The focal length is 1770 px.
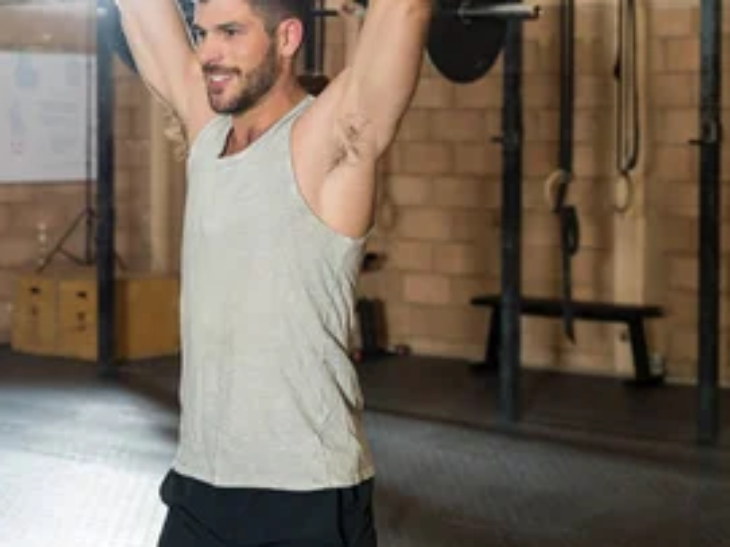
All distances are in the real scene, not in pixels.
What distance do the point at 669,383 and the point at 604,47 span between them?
4.57ft

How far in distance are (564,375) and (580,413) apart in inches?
37.3

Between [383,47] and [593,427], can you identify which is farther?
[593,427]

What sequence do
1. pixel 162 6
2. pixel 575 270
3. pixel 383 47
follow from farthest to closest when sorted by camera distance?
pixel 575 270, pixel 162 6, pixel 383 47

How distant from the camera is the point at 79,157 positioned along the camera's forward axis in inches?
333

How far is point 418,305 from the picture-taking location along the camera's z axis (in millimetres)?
7881

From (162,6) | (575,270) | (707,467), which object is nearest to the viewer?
(162,6)

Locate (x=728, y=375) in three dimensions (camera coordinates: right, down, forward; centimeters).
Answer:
(141, 40, 682)

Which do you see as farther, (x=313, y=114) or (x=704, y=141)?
(x=704, y=141)

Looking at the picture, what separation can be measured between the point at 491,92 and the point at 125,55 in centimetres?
155

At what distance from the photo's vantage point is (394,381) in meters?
7.07

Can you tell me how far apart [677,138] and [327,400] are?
4.97m

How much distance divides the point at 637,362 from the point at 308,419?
15.6 feet

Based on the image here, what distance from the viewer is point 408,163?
7912mm

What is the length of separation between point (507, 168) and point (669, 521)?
176 cm

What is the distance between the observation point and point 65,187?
845 cm

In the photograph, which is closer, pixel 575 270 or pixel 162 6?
pixel 162 6

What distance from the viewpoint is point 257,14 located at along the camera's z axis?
7.36 feet

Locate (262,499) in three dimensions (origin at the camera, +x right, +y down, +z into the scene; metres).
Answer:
(-0.12, 0.27, 2.20)

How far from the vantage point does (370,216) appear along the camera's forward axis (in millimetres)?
2206

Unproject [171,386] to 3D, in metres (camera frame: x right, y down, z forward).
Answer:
(-0.75, 0.44, 7.00)

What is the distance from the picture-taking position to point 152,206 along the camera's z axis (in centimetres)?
883

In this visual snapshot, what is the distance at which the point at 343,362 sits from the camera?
7.37ft
